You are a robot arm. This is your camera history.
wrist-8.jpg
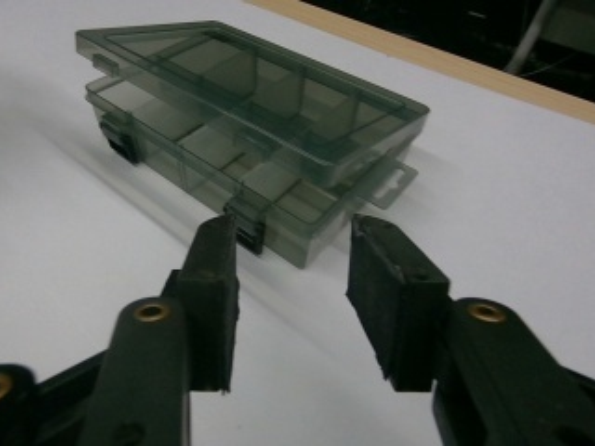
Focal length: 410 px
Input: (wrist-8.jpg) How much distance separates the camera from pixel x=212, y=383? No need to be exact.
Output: Approximately 7 centimetres.
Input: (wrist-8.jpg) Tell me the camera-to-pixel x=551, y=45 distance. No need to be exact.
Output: That's 158 centimetres.
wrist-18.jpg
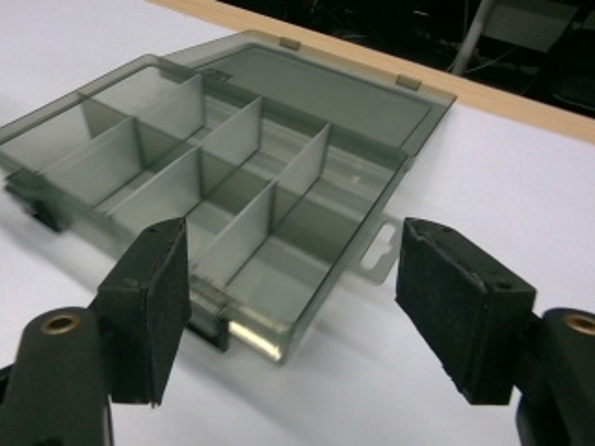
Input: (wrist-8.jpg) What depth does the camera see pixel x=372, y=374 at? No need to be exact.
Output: It's roughly 20 centimetres from the lens.
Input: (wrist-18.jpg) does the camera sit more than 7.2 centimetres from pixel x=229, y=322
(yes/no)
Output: Yes
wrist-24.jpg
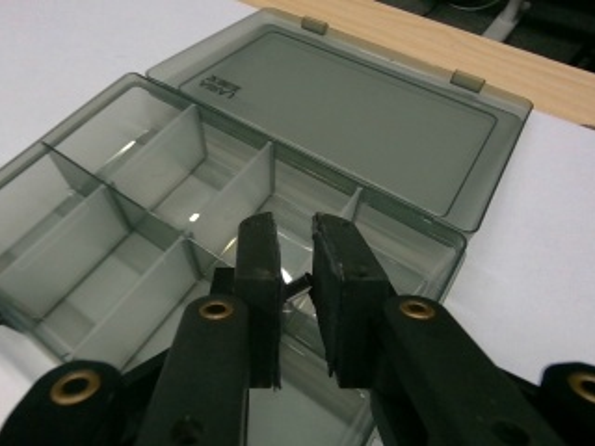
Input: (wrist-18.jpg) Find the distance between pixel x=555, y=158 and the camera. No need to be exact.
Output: The depth is 31 centimetres.
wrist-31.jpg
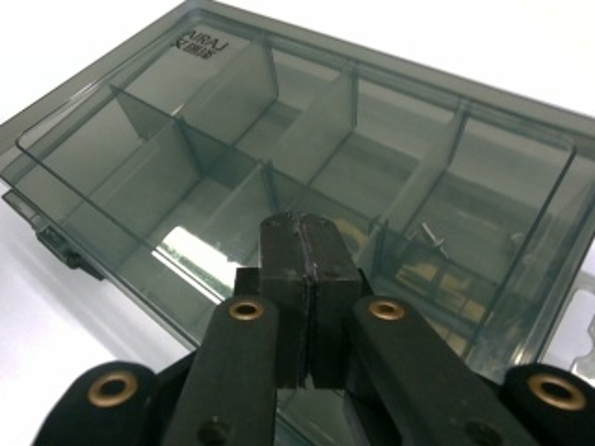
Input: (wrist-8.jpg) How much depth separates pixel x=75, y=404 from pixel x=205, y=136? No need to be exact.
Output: Just about 19 centimetres.
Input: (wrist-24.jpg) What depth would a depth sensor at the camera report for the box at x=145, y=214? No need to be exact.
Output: Roughly 17 centimetres from the viewpoint.
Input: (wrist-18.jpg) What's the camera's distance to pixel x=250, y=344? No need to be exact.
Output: Estimated at 18 centimetres.
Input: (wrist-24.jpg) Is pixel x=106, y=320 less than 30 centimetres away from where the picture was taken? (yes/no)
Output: Yes
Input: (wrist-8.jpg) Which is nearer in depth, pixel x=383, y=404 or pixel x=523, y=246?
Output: Going with pixel x=383, y=404.
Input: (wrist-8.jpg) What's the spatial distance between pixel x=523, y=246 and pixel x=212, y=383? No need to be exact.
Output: Looks like 24 centimetres.
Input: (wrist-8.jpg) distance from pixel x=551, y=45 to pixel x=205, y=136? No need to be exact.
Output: It's about 176 centimetres.
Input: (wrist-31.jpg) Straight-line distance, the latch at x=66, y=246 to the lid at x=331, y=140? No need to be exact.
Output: 12 centimetres
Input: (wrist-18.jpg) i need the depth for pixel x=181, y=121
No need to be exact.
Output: 27 centimetres or so.
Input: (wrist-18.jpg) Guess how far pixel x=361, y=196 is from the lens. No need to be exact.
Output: Approximately 26 centimetres.
